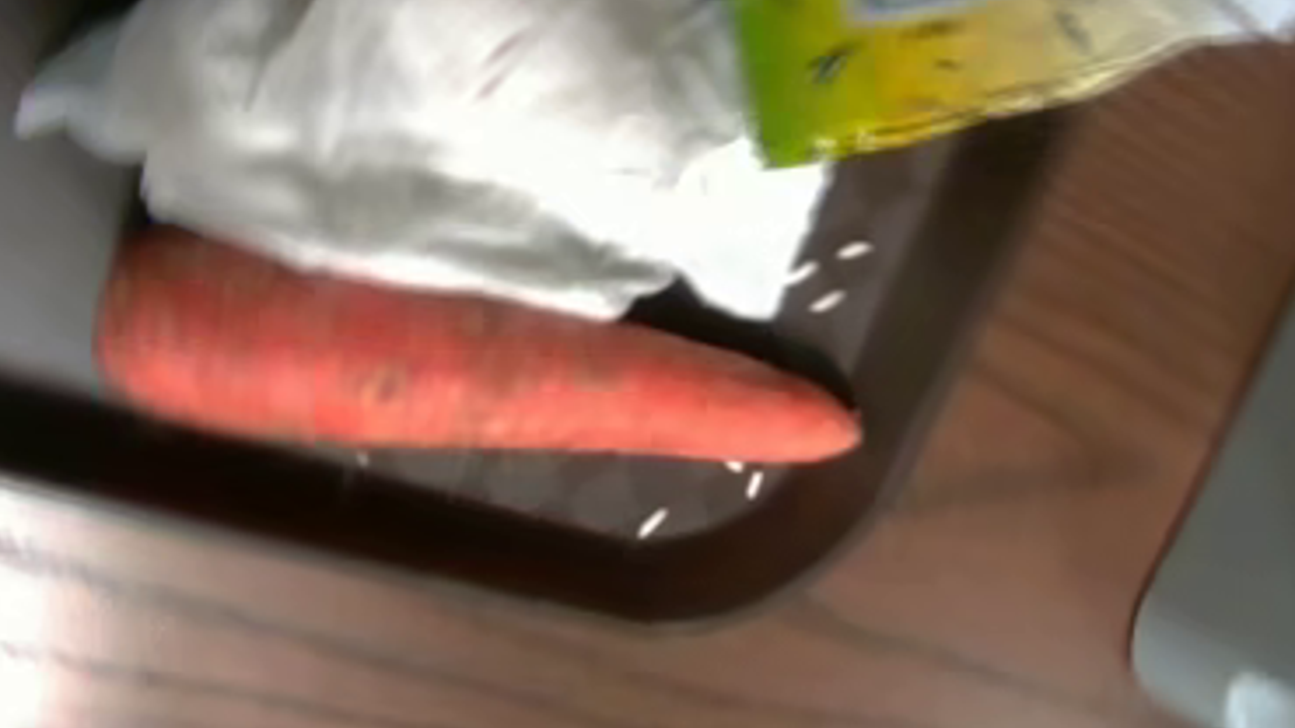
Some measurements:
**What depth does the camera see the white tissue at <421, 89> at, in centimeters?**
About 16.3 centimeters.

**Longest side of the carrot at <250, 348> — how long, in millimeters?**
About 127 millimeters.

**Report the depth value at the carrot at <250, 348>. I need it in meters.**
About 0.168 meters.

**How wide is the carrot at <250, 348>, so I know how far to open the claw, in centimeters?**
About 2.4 centimeters.

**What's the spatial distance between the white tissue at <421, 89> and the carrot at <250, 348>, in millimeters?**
About 46 millimeters.

